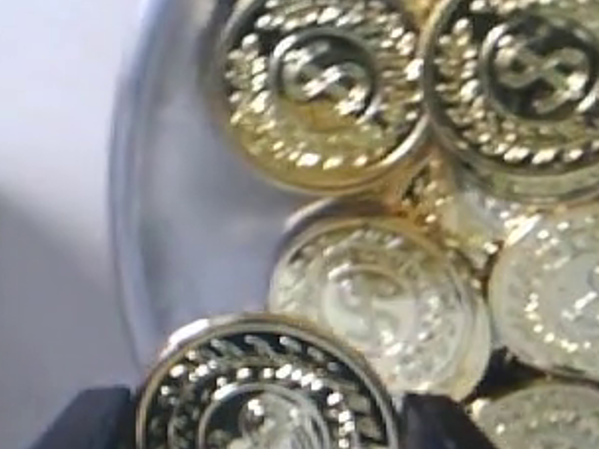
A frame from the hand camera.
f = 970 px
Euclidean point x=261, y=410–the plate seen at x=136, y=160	5.1 centimetres.
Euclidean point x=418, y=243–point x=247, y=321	4.7 centimetres.
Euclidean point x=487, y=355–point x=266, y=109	5.5 centimetres.
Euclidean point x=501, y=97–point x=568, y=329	4.2 centimetres.
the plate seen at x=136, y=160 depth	15.4 centimetres.
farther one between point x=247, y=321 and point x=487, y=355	Point x=487, y=355.
